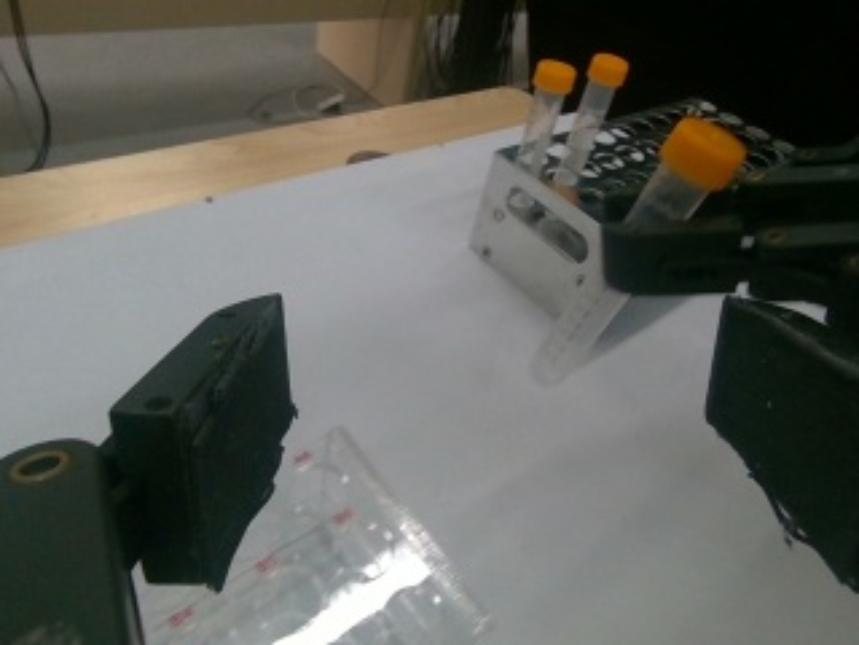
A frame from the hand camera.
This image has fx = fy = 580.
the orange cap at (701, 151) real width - 2.1 centimeters.
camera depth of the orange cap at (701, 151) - 15.7 centimeters.
